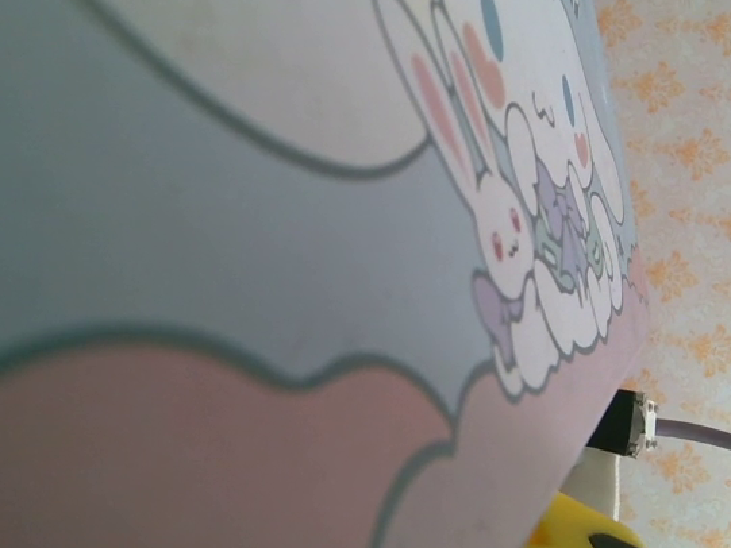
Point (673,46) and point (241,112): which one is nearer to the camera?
point (241,112)
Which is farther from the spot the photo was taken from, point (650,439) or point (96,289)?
point (650,439)
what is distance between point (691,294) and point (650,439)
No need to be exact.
48 centimetres
